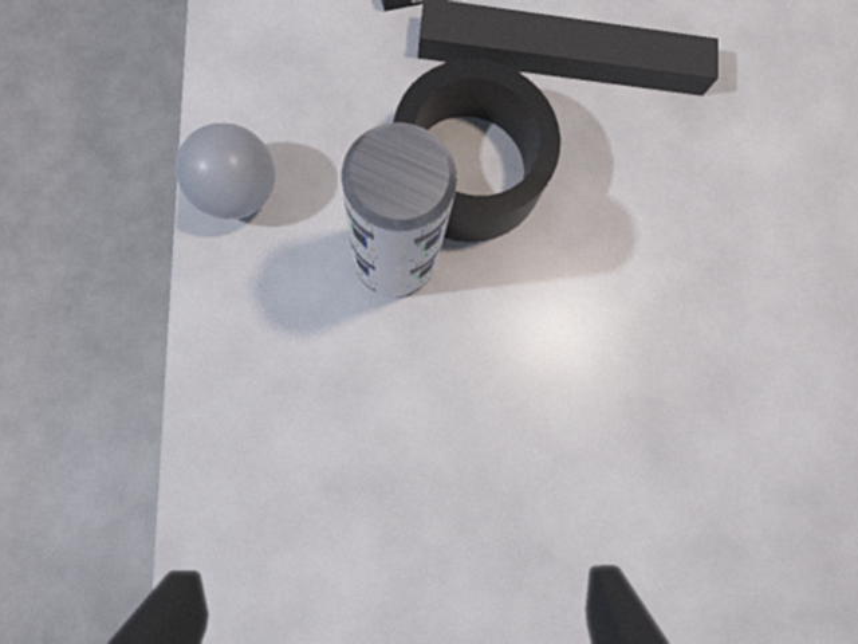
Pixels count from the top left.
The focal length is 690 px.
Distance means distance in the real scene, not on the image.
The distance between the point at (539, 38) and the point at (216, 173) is 0.229 m.
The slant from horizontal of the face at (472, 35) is 0 degrees.
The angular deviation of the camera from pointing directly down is 12 degrees.
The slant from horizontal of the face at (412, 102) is 0 degrees.
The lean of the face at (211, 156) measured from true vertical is 82 degrees.
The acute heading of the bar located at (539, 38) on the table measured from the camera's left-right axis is 5 degrees.
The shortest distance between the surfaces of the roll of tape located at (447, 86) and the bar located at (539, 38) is 0.025 m.
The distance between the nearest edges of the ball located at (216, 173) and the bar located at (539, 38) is 0.124 m.
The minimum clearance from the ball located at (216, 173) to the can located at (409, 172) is 0.055 m.
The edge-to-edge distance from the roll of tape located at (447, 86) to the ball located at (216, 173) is 0.072 m.
